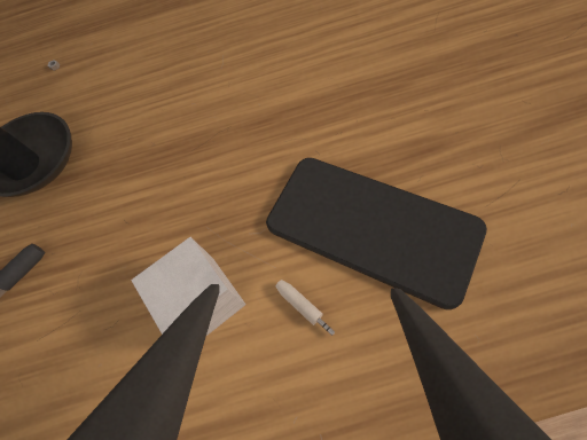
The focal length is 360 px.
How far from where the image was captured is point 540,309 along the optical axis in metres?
0.236

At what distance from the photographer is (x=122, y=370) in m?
0.254

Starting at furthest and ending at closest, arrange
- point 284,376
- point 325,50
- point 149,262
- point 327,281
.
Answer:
point 325,50 > point 149,262 > point 327,281 > point 284,376

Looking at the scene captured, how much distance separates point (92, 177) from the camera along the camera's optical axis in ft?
1.080

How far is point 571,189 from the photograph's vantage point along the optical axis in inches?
10.49

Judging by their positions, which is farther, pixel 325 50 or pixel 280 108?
pixel 325 50

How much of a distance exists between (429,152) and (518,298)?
126 millimetres

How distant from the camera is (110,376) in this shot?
0.833ft

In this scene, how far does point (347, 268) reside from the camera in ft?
0.865

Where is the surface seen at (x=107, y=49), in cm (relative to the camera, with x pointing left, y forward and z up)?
(20.5, 40.1, 18.8)

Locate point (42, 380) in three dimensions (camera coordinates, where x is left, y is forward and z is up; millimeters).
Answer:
(178, 259, -115)

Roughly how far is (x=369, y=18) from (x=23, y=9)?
42.7cm

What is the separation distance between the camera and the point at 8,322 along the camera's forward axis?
0.921 ft

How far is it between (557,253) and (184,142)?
30.8 cm

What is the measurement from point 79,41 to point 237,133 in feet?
0.801

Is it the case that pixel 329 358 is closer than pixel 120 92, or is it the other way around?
pixel 329 358

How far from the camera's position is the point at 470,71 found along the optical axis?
0.323 metres
